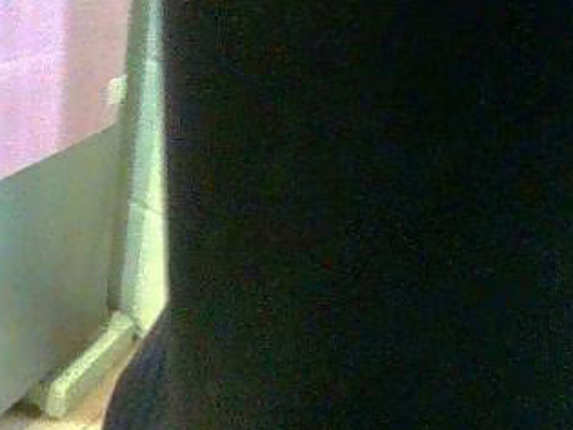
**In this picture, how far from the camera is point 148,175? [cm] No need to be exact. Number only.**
109

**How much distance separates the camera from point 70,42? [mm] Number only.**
765

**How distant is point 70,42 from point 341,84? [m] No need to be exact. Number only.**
0.76

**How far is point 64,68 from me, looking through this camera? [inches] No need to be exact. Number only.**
31

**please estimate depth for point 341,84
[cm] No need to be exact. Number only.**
6

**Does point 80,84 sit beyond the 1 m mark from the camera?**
no

